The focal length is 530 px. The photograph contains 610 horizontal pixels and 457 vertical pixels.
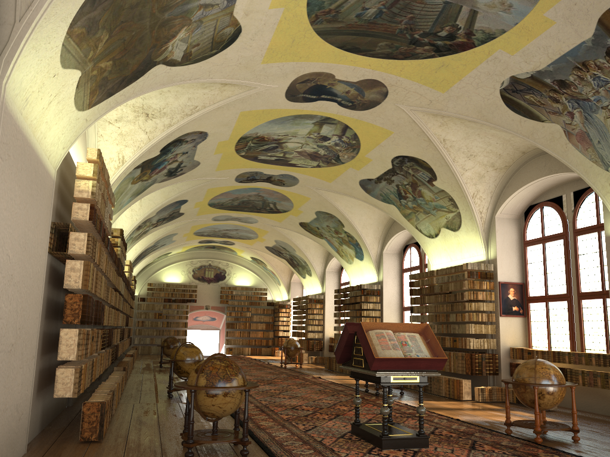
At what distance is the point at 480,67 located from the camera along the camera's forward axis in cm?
1076

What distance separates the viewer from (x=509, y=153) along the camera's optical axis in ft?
46.7

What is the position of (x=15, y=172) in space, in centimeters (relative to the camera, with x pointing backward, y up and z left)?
(-596, 75, 327)

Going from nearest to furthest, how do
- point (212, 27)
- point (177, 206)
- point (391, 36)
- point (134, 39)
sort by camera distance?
point (134, 39)
point (212, 27)
point (391, 36)
point (177, 206)

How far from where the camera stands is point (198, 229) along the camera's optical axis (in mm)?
29720

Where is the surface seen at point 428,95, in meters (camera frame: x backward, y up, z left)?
(-12.25, 3.33, -2.87)

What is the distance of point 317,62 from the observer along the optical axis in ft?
36.9

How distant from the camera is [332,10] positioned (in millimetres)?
9323

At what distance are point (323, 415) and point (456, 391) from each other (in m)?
4.99

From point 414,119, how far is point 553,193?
4595mm

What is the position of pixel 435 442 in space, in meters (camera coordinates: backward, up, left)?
(-8.76, -3.38, -2.16)

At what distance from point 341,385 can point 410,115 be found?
9307 millimetres

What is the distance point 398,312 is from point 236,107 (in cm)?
1309

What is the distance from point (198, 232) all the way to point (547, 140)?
2238 centimetres

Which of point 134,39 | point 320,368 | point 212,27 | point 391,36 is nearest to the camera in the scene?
point 134,39

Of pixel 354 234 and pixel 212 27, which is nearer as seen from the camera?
pixel 212 27

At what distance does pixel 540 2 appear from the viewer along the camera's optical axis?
874 centimetres

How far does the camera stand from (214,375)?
7.69 m

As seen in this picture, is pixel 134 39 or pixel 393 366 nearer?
pixel 134 39

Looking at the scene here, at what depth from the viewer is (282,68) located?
11.3 meters

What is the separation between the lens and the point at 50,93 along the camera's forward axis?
21.8ft

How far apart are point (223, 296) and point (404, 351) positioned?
1195 inches
